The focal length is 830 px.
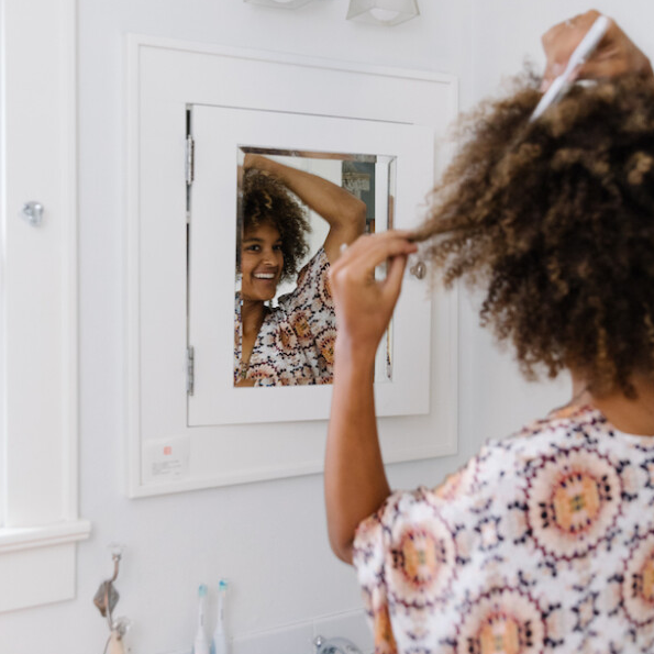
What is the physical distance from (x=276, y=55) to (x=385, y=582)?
998 mm

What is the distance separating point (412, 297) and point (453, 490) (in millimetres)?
891

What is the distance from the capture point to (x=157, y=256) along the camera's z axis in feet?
4.51

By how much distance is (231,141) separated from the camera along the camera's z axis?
4.66ft

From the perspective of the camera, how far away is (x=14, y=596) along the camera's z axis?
4.25 feet

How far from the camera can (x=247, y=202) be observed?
1.44m

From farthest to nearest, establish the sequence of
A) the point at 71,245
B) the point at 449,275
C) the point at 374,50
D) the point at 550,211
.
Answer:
1. the point at 374,50
2. the point at 71,245
3. the point at 449,275
4. the point at 550,211

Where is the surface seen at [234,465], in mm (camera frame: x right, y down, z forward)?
(-162, 242, 1468)

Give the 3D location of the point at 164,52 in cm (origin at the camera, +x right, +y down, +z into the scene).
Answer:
(-27, -45, 136)

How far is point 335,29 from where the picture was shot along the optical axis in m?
1.52

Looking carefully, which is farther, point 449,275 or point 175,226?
point 175,226

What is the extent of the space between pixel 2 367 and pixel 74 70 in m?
0.47

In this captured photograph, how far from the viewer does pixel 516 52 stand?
5.17ft

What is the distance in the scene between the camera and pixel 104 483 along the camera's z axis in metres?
1.37

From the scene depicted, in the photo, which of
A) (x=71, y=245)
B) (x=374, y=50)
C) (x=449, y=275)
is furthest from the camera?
(x=374, y=50)

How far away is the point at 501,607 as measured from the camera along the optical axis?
0.69 m

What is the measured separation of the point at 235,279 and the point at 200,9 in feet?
1.51

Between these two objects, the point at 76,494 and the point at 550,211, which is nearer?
the point at 550,211

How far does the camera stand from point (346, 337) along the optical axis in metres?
0.84

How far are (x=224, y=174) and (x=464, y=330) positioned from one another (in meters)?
0.60

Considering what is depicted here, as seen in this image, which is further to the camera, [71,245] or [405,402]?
[405,402]

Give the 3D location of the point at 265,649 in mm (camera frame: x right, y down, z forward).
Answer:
(-111, 581, 1519)

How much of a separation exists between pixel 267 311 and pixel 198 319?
127mm
